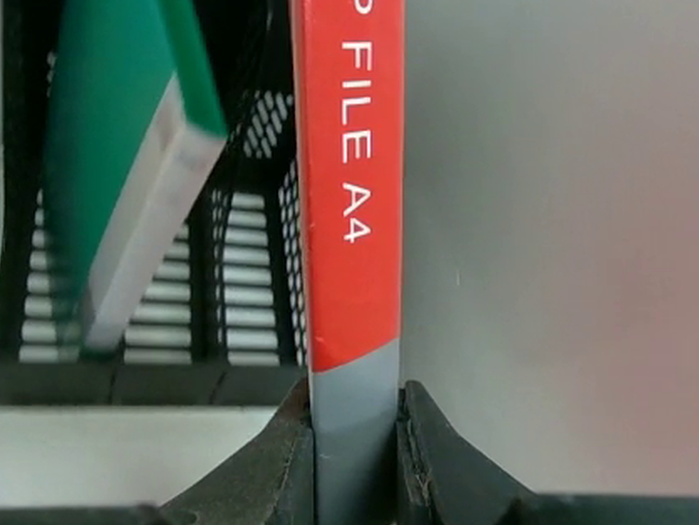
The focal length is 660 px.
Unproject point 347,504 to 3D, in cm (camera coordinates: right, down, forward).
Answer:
(0.0, 4.3, 11.6)

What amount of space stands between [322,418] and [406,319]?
1.894ft

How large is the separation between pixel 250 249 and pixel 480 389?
267 millimetres

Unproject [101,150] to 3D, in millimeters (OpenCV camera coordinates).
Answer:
(-155, -70, 416)

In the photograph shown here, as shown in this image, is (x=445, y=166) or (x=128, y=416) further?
(x=445, y=166)

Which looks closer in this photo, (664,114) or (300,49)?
(300,49)

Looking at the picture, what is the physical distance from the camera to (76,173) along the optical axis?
471 millimetres

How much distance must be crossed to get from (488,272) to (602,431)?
6.41 inches

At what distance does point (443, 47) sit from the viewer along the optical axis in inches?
23.30

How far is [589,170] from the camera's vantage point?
45.0 centimetres

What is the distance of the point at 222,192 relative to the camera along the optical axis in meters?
0.676

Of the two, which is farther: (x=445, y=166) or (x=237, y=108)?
(x=445, y=166)

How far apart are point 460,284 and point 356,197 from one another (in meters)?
0.504

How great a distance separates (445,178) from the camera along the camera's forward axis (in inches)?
23.78

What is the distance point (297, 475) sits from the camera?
9.0 centimetres

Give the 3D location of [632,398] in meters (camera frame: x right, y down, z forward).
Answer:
(0.188, 0.090, 0.429)

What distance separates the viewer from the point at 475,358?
580 mm

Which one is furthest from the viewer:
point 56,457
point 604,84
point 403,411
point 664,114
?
point 56,457

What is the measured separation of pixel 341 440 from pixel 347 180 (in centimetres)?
4.4

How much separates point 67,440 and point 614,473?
0.412m

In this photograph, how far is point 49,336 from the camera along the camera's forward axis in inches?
21.36

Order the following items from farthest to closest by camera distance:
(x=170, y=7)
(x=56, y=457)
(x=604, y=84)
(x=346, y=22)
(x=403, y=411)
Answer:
(x=56, y=457), (x=604, y=84), (x=170, y=7), (x=403, y=411), (x=346, y=22)

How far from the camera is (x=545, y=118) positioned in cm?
48.6
